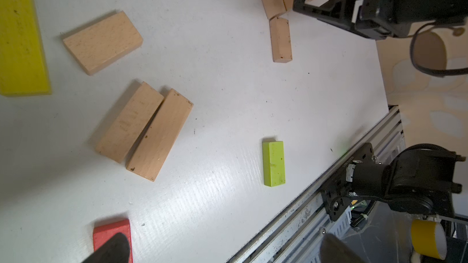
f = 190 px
What's the lateral misalignment of the green block at pixel (273, 148) relative to the jaws?
right by 2.7 inches
Estimate how much forward motion is left before the fingertips draw level with the red block at pixel (103, 232).
2.0 inches
What's the depth to the green block at pixel (273, 148)?
10.8 inches
Is the red block at pixel (103, 232) found on the right side of the jaws from the camera's view? Yes or no?
no
